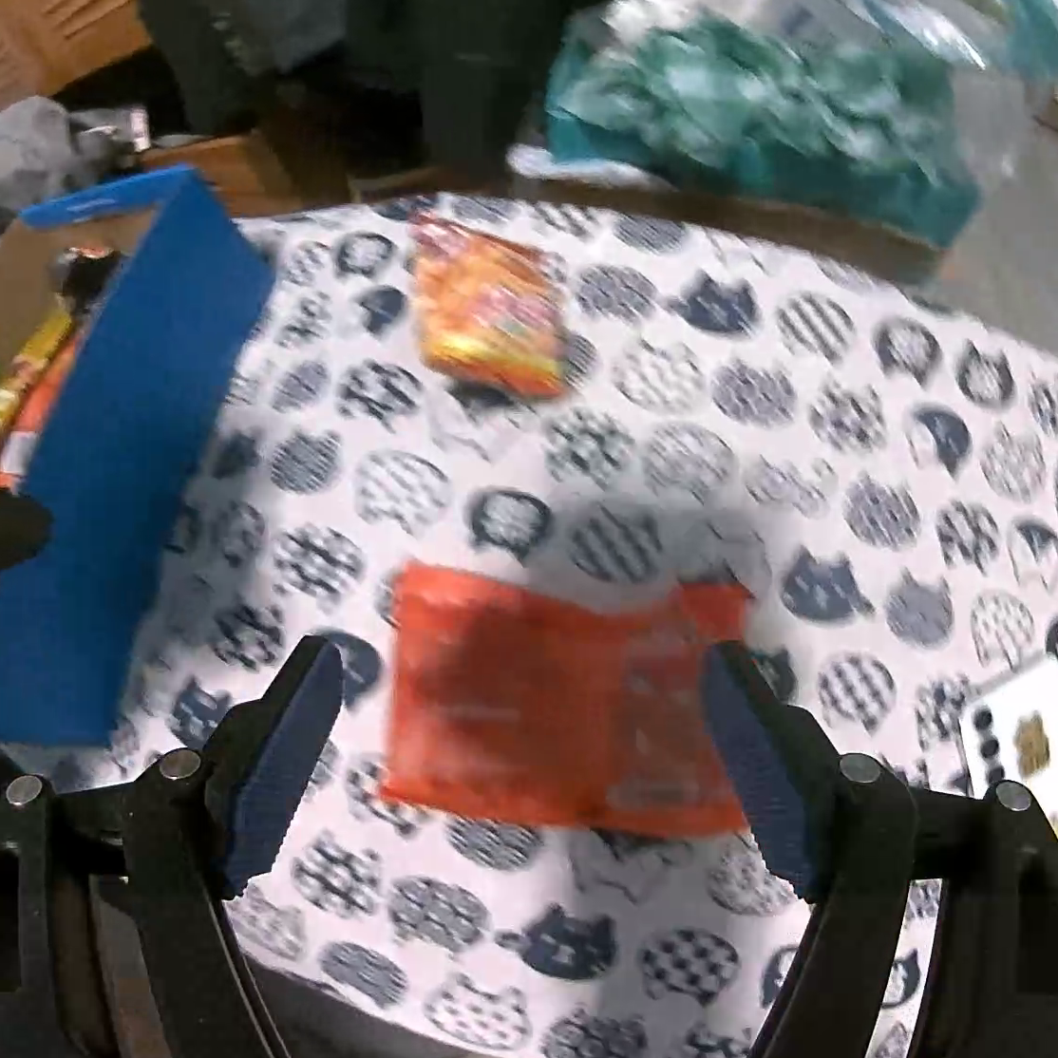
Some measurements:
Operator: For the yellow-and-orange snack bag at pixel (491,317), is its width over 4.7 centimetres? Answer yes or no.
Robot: yes
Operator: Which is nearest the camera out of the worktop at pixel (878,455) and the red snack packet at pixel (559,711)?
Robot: The nearer one is the red snack packet.
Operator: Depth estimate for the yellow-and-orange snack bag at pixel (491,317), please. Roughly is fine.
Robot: Roughly 23 centimetres.
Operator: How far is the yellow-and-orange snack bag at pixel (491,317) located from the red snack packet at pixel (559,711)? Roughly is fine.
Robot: approx 16 centimetres
